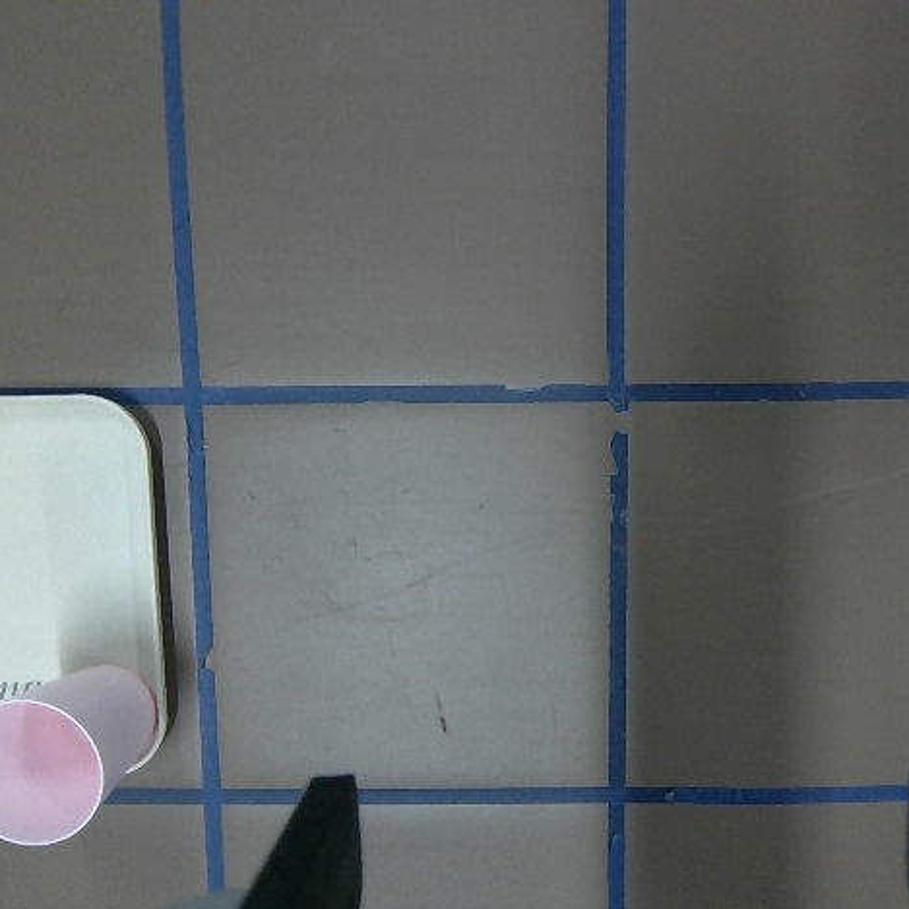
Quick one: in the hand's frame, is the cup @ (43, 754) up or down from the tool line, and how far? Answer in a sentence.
Move the gripper 13.1 cm down.
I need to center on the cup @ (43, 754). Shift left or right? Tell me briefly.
Looks like left.
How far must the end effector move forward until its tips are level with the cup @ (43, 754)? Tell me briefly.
Roughly 30.4 cm.
